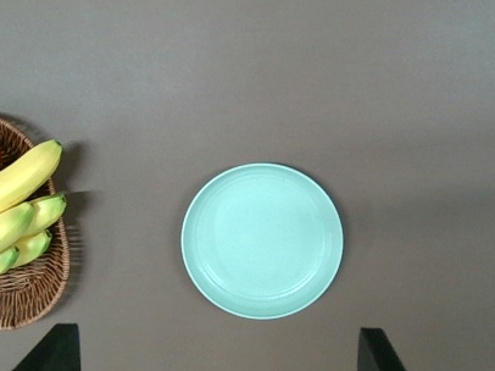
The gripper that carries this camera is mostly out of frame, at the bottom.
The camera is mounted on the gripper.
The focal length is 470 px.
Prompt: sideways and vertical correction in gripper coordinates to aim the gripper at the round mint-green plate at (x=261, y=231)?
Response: 0.024 meters to the right; 0.046 meters down

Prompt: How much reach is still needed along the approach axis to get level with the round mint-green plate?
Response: about 0.434 meters

